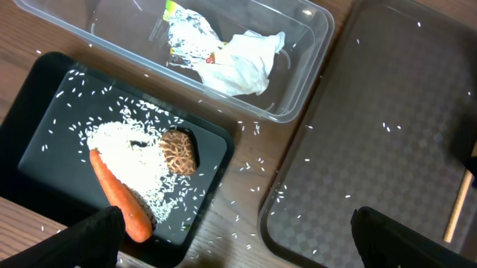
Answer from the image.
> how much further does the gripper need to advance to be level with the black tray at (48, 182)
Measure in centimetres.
19.5 centimetres forward.
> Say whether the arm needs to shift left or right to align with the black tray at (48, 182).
left
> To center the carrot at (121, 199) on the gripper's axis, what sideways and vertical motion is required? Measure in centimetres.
It's 15.3 centimetres left and 14.0 centimetres down.
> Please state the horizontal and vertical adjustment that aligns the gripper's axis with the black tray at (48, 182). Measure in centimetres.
You'd move 26.3 centimetres left and 13.2 centimetres down.
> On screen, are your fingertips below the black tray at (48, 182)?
Yes.
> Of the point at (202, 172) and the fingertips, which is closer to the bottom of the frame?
The fingertips are nearer the bottom of the frame than the point at (202, 172).
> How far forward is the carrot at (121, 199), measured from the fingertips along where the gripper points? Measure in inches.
Around 6.7 inches forward.
